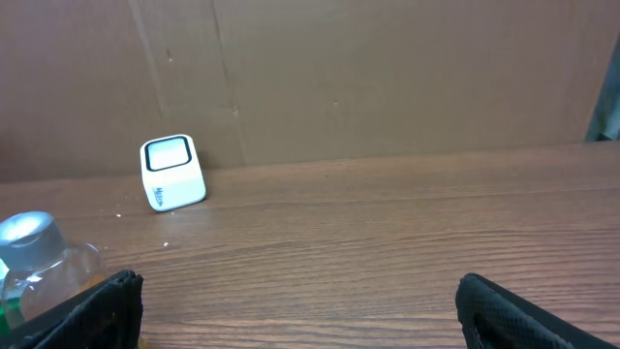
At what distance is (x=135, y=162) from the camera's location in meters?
0.668

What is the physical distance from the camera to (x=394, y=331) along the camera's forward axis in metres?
0.278

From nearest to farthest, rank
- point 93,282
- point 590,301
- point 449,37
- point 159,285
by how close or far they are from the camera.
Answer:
point 93,282 < point 590,301 < point 159,285 < point 449,37

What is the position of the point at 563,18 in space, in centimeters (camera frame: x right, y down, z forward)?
(40.9, -24.6, 49.7)

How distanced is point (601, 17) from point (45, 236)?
0.752 m

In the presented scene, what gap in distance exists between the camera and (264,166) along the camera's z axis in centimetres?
64.0

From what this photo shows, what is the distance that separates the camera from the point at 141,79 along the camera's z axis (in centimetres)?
58.5

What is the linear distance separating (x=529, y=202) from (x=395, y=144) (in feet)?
0.798

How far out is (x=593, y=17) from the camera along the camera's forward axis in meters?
0.495

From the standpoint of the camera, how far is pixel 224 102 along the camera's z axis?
59.5cm

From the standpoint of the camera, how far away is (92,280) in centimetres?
21.3

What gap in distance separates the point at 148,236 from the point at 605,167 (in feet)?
2.352

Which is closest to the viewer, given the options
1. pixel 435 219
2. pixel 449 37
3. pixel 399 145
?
pixel 435 219

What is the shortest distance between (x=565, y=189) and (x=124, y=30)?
0.757m

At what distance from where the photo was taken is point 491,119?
0.577 meters

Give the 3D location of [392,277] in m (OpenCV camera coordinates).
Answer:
(0.091, 0.112, 0.334)

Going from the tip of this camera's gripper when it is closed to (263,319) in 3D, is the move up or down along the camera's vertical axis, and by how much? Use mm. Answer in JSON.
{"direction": "down", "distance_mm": 107}

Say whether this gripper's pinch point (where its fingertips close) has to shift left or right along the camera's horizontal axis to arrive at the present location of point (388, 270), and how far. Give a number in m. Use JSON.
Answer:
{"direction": "right", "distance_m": 0.090}

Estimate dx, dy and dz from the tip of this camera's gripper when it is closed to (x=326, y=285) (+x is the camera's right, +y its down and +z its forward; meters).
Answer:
(0.021, 0.085, 0.239)

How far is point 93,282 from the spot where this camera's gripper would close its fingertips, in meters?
0.193

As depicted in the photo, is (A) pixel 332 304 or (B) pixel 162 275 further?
(B) pixel 162 275

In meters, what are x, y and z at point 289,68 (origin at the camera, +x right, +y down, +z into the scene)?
(-0.032, -0.186, 0.559)

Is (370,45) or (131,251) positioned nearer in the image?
(131,251)

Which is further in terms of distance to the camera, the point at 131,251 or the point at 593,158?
the point at 593,158

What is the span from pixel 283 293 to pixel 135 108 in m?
0.491

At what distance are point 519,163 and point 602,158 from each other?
5.25 inches

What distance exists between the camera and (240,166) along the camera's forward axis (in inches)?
25.69
